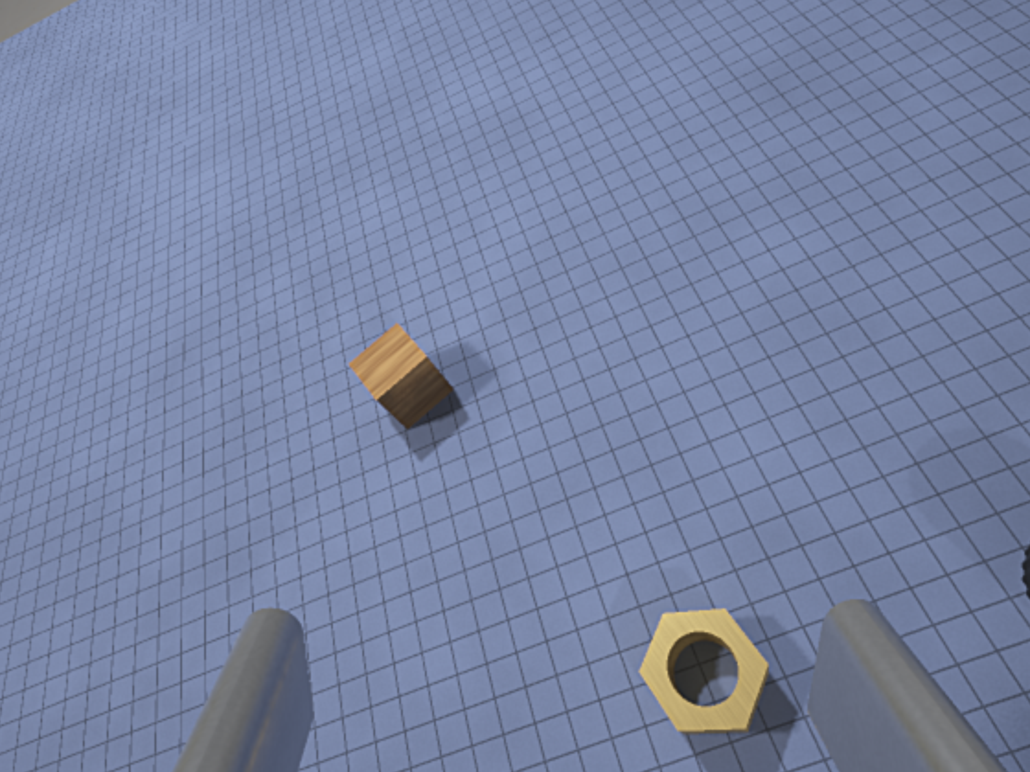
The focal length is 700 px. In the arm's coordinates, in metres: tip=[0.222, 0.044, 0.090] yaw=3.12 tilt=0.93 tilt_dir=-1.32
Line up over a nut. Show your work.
Nut: pixel (664, 660)
Where the gripper would land if it went straight down: (676, 722)
Gap right in the picture ≈ 0.001 m
Gap up in the picture ≈ 0.016 m
Picture right, in the arm's axes = (cos(yaw), sin(yaw)) = (cos(3.12), sin(3.12)) = (-1.000, 0.022)
Picture up, in the arm's axes = (-sin(yaw), cos(yaw)) = (-0.022, -1.000)
Move = gap right * picture right + gap up * picture up = 0.001 * (-1.000, 0.022) + 0.016 * (-0.022, -1.000) = (-0.001, -0.016) m
Goal = tip + move = (0.222, 0.044) + (-0.001, -0.016) = (0.221, 0.028) m
Distance to move = sqrt((-0.001)^2 + (-0.016)^2) = 0.016 m
Already lined up (within 0.02 m)? 0.016 < 0.02, so yes
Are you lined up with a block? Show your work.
Block: pixel (401, 375)
Where the gripper would land if it went straight down: (676, 722)
Gap right in the picture ≈ -0.088 m
Gap up in the picture ≈ 0.126 m
Picture right, in the arm's axes = (cos(yaw), sin(yaw)) = (cos(3.12), sin(3.12)) = (-1.000, 0.022)
Picture up, in the arm's axes = (-sin(yaw), cos(yaw)) = (-0.022, -1.000)
Move = gap right * picture right + gap up * picture up = -0.088 * (-1.000, 0.022) + 0.126 * (-0.022, -1.000) = (0.085, -0.128) m
Goal = tip + move = (0.222, 0.044) + (0.085, -0.128) = (0.307, -0.084) m
Distance to move = sqrt(0.085^2 + (-0.128)^2) = 0.154 m
Lined up (within 0.02 m)? 0.154 >= 0.02, so no
